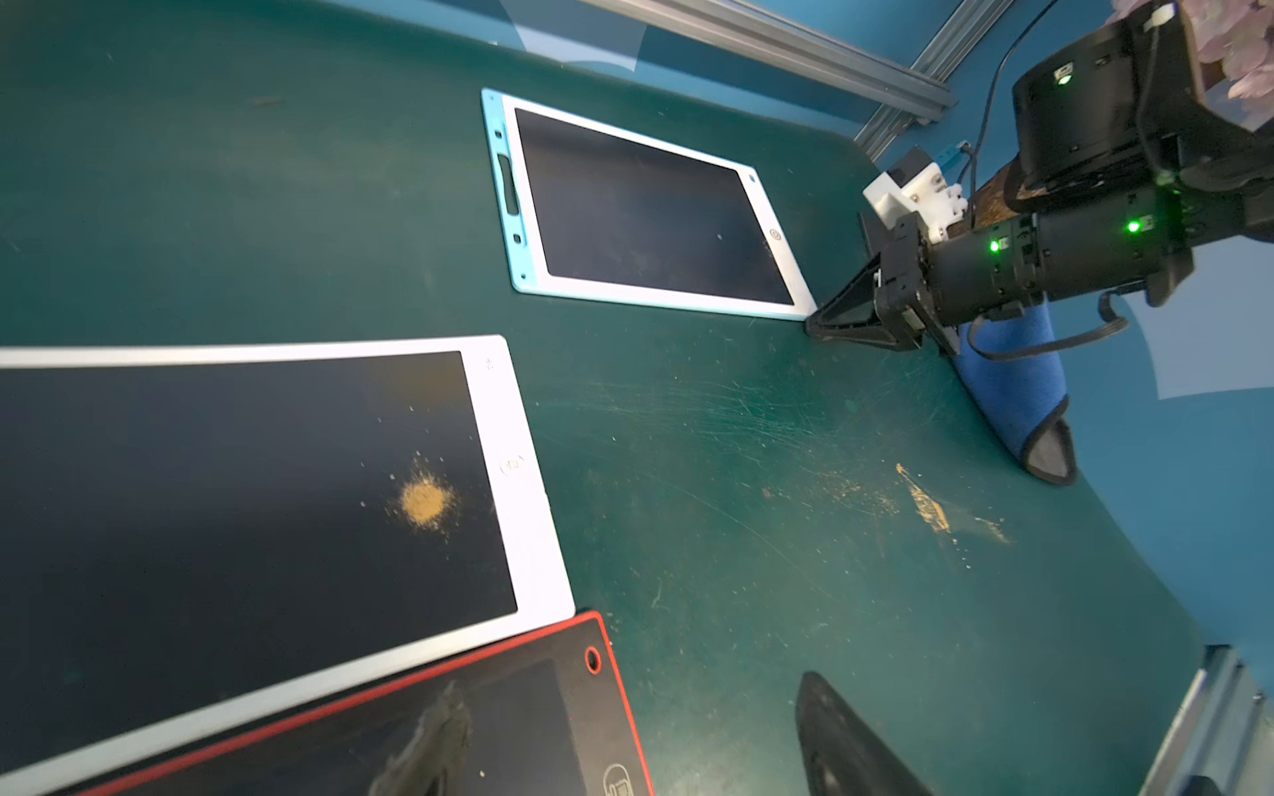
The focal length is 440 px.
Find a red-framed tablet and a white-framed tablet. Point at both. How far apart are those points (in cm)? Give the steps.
Red-framed tablet: at (511, 720), depth ~ 18.9 cm
White-framed tablet: at (276, 515), depth ~ 18.4 cm
Difference across the image ~ 12.6 cm
Depth difference = 18.9 - 18.4 = 0.5 cm
Total distance = sqrt(difference across the image**2 + depth difference**2) = sqrt(12.6**2 + 0.5**2) = 12.6 cm
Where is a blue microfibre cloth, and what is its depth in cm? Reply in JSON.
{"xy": [1019, 391], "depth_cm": 42.6}
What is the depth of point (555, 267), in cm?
30.0
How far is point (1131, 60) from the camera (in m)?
0.217
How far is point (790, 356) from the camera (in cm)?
37.0
